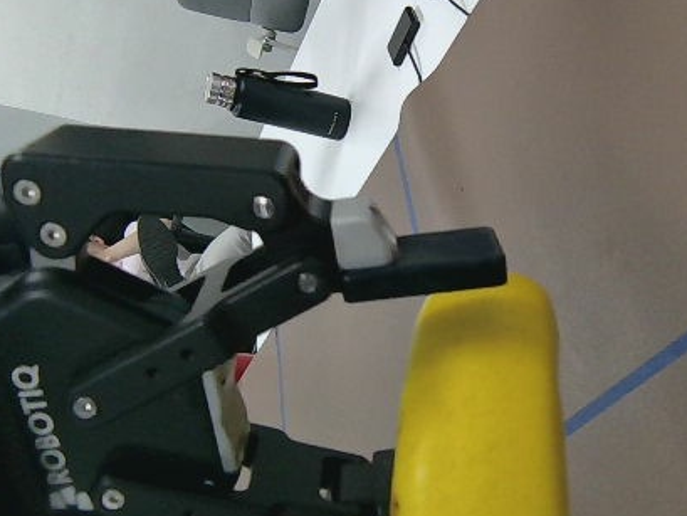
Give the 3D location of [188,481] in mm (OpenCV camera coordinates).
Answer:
(-37, 55, 194)

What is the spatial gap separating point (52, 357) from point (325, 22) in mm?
1359

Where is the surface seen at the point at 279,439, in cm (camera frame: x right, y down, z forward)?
(-1.8, 5.2, 22.7)

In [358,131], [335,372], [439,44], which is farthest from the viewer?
[358,131]

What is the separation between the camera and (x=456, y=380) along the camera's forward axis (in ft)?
0.590

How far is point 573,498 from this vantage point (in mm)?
499

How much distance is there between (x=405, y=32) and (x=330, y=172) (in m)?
0.307

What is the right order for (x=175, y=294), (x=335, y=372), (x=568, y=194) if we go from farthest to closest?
1. (x=335, y=372)
2. (x=568, y=194)
3. (x=175, y=294)

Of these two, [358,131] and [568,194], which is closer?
[568,194]

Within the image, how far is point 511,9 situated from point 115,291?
1.808ft

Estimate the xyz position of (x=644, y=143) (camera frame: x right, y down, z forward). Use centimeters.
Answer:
(19.2, -7.3, 47.9)

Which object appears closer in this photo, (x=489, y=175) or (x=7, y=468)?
(x=7, y=468)

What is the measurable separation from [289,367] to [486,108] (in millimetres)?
512

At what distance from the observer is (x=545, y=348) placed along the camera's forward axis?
0.184 metres

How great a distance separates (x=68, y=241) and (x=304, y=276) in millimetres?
54

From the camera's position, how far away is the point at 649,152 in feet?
1.552

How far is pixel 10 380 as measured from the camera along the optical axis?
0.189 metres

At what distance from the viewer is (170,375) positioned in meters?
0.176

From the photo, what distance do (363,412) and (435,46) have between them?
0.491 m

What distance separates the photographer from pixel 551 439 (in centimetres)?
16.9

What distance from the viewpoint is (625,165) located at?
1.617 feet

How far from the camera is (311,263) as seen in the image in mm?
166

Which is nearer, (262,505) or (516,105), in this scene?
(262,505)
